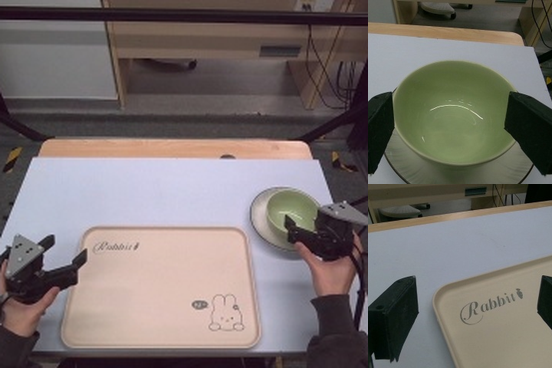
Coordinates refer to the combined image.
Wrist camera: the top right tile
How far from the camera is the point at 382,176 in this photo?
0.552 feet

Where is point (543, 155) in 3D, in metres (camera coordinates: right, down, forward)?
(0.035, 0.027, 0.076)

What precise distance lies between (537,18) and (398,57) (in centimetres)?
131.4

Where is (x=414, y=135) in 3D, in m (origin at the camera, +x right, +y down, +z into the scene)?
(-0.050, 0.047, 0.177)

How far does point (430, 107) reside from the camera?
20.4 centimetres

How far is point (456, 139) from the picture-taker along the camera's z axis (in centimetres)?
19.4

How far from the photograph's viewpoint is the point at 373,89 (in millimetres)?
249

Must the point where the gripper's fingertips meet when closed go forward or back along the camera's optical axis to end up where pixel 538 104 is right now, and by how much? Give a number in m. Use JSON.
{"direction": "back", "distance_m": 0.026}

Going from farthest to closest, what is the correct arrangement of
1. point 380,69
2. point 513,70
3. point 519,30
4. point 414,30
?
1. point 519,30
2. point 414,30
3. point 513,70
4. point 380,69

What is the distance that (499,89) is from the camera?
19.0cm

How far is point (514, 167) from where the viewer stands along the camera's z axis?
18.0cm

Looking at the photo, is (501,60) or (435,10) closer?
(501,60)

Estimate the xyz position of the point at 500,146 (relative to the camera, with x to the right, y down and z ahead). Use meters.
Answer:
(0.035, 0.049, 0.157)

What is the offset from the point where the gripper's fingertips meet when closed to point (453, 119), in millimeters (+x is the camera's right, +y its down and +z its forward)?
(-1, 27, 96)

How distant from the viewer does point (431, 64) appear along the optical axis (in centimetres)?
18.7

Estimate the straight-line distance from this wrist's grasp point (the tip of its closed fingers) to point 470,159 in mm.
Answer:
92

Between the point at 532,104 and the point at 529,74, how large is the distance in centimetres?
23.6

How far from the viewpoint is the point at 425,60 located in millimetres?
307

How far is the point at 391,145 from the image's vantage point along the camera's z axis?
169mm

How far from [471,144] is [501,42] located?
0.289 metres

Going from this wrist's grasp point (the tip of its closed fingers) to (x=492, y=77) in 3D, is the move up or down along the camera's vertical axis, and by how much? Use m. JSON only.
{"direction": "up", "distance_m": 0.023}

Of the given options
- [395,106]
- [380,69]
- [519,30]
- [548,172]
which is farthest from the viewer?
[519,30]

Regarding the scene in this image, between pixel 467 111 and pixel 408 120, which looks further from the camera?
pixel 467 111

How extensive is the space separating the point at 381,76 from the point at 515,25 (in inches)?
67.25

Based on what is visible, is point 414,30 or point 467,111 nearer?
point 467,111

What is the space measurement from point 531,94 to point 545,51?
130.3 centimetres

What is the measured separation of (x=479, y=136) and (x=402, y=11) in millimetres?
1528
